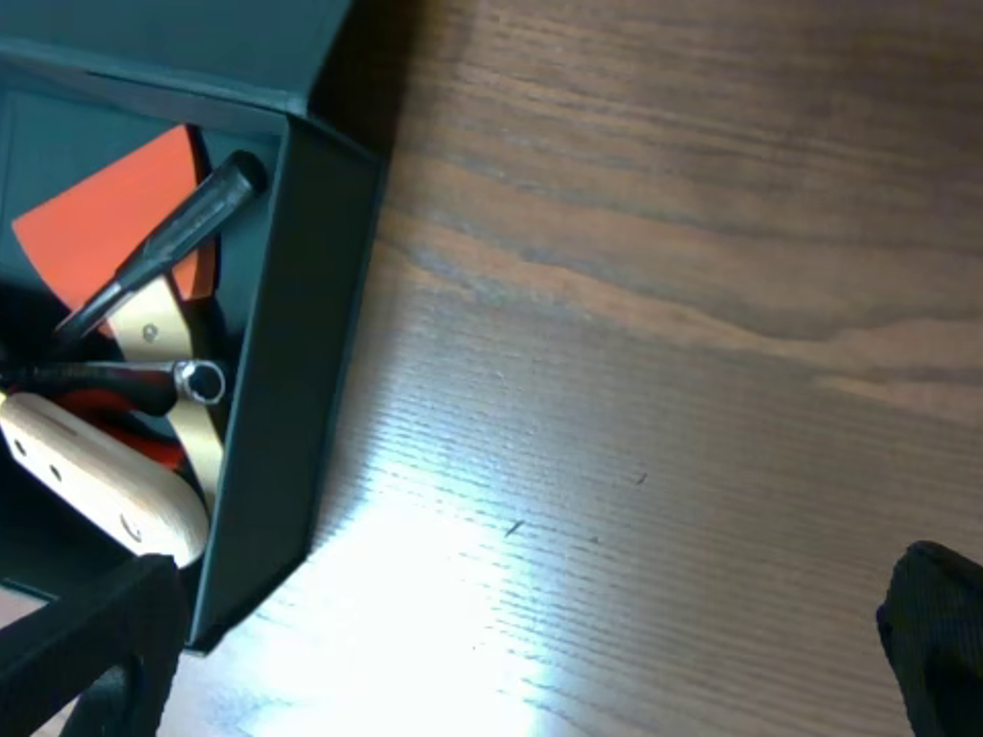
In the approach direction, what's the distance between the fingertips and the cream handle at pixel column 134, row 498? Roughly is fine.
11 centimetres
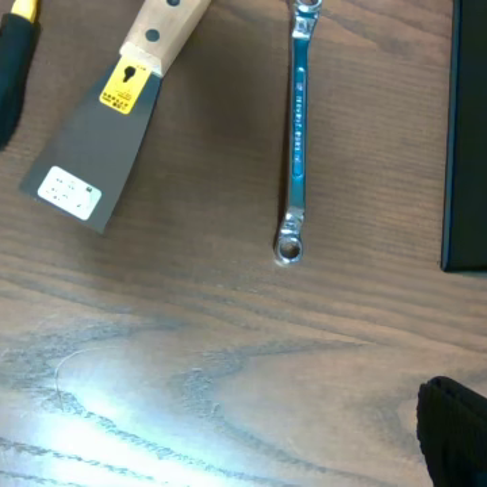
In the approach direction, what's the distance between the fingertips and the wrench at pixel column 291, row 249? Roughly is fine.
15 centimetres
